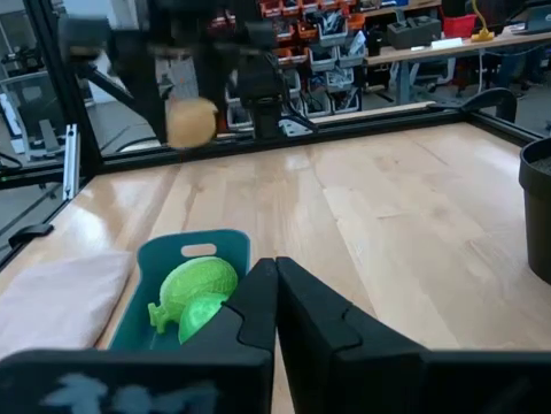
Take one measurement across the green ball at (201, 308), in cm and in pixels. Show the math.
Actual span ≈ 4.2 cm
Endpoints: (179, 332), (217, 293)
Span in the image = √((217 − 179)² + (332 − 293)²) = 54 px
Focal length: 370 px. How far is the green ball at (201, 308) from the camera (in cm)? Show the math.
Depth = focal length × actual span / span in the image = 370 × 4.2 / 54 = 28.8 cm
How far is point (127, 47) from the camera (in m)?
0.28
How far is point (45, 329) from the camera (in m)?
0.33
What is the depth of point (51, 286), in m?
0.38
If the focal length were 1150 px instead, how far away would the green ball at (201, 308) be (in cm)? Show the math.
Depth = focal length × actual span / span in the image = 1150 × 4.2 / 54 = 89.4 cm
